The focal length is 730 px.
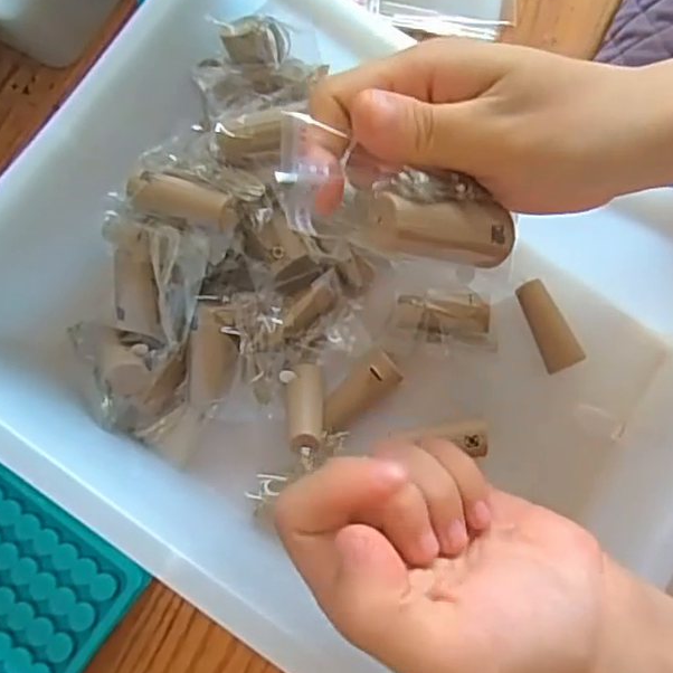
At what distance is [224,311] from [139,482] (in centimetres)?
9.0

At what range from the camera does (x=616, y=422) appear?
382 millimetres

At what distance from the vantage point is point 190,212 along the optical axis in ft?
1.121

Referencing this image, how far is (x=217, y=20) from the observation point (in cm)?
34.8

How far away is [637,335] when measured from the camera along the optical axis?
0.390 metres

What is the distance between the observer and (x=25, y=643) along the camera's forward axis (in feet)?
1.153

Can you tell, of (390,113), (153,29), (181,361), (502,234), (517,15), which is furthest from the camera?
(517,15)

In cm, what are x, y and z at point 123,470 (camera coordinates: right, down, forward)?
(-9.6, 6.0, 34.5)

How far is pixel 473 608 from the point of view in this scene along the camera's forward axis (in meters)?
0.190

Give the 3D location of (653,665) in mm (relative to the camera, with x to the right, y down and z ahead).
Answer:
(95, 98, 217)

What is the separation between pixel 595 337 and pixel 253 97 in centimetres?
22.0

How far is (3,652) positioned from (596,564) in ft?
0.893

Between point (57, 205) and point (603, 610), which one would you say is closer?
point (603, 610)

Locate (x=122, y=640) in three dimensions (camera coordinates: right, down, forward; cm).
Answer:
(-10.6, 15.2, 38.7)

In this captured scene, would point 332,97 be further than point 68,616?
No

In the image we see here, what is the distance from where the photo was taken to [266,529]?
38.1cm

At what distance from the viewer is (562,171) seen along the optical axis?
212mm

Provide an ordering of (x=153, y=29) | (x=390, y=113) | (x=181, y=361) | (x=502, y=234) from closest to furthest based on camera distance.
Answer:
(x=390, y=113), (x=502, y=234), (x=153, y=29), (x=181, y=361)

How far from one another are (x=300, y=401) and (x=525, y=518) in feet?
0.558

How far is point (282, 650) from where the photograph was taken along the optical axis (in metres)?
0.291

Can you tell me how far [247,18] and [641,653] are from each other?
0.304m

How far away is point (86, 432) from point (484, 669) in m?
0.237

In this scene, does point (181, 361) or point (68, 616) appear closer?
point (68, 616)
